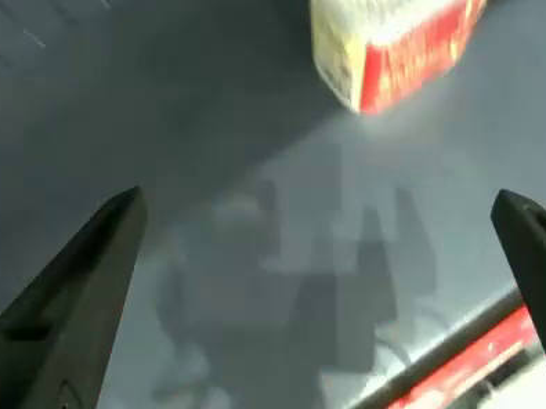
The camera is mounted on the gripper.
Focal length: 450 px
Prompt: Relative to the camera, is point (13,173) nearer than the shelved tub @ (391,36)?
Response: No

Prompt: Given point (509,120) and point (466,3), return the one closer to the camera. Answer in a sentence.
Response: Of point (509,120) and point (466,3), the camera is closer to point (466,3).

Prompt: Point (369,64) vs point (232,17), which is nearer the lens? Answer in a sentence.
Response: Between point (369,64) and point (232,17), the lens is nearest to point (369,64).

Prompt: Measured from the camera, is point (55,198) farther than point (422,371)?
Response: Yes

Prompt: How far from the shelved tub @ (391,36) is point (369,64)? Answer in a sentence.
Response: The Euclidean distance from point (369,64) to the shelved tub @ (391,36) measures 0.7 in.

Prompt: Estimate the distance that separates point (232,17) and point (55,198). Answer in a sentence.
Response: Measured in 3D, the distance from point (232,17) to point (55,198) is 6.5 in.

